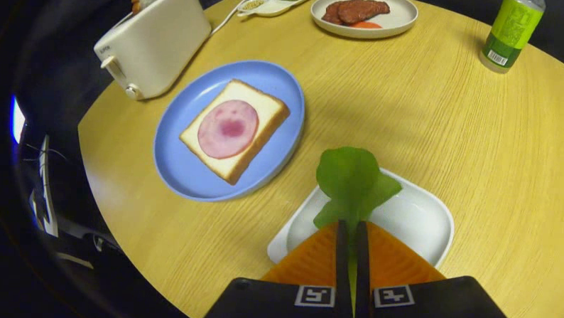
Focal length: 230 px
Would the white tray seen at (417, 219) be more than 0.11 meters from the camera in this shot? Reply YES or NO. YES
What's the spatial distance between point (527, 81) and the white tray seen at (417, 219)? About 0.328 meters apart.
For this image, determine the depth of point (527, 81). Looks like 0.190 meters.
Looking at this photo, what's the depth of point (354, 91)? 0.275 meters from the camera.
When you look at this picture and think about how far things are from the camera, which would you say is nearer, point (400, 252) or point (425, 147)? I'd say point (400, 252).
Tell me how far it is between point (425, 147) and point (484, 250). roughly 0.146 meters
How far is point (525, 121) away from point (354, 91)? Approximately 0.249 meters.
